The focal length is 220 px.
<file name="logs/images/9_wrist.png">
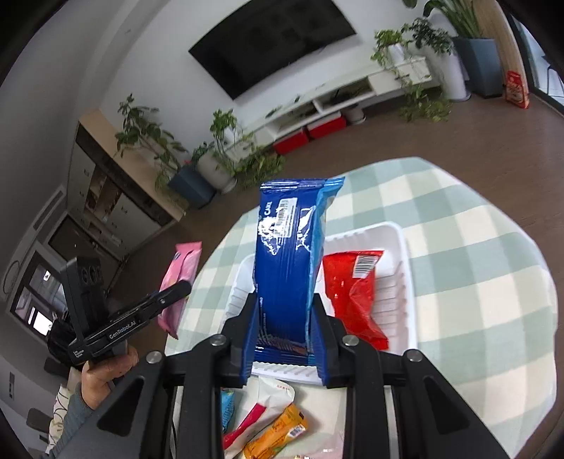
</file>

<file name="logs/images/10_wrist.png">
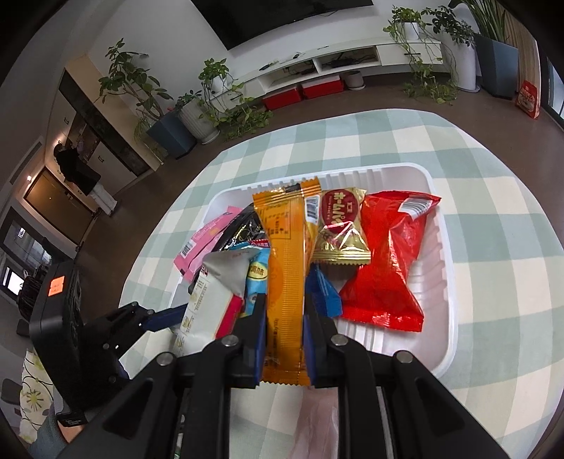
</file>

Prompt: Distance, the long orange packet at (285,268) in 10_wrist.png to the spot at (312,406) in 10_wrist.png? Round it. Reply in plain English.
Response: 0.12 metres or so.

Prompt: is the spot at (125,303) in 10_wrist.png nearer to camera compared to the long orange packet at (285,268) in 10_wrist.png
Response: Nope

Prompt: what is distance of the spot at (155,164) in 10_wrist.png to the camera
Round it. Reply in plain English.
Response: 2.39 metres from the camera.

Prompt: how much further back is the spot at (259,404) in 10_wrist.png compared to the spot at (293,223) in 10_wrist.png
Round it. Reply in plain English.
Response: Around 0.04 metres, I think.

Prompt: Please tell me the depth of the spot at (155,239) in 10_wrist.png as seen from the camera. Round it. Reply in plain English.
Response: It's about 0.38 metres away.

